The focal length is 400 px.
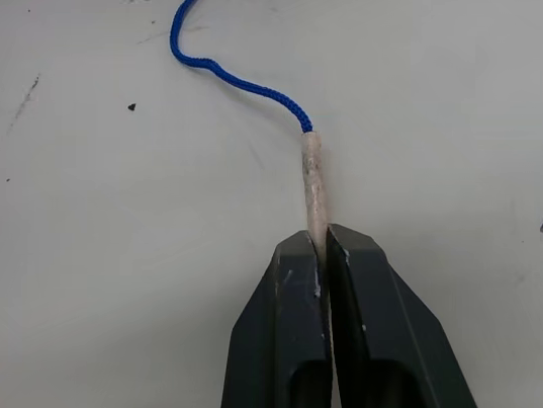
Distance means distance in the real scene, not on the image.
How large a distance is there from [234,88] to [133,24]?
0.04 metres

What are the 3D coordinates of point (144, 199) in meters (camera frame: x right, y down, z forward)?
(-0.034, -0.001, 0.106)

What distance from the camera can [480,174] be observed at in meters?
0.10

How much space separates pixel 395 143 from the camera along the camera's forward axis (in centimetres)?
10.8

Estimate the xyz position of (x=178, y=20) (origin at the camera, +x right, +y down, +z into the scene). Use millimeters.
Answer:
(-29, -57, 126)

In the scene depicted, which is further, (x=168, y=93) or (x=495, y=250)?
(x=168, y=93)

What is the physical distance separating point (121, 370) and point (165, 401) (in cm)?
1.3

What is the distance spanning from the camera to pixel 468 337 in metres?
0.09

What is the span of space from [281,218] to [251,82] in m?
0.04

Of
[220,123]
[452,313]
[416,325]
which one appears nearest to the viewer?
[416,325]

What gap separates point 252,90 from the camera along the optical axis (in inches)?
4.50

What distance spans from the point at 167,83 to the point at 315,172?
0.173 ft

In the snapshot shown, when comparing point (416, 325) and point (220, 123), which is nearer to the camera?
point (416, 325)

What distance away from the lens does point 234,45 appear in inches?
4.83

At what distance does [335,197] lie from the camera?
103 mm

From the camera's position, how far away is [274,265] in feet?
0.26

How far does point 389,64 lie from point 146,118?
0.241 feet

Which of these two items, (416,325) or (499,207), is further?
(499,207)

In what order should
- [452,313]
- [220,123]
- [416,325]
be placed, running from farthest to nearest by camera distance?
[220,123] > [452,313] > [416,325]

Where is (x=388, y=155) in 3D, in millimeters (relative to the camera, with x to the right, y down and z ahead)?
(32, -13, 107)

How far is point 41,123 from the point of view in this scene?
0.381 feet

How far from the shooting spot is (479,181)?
0.10 metres
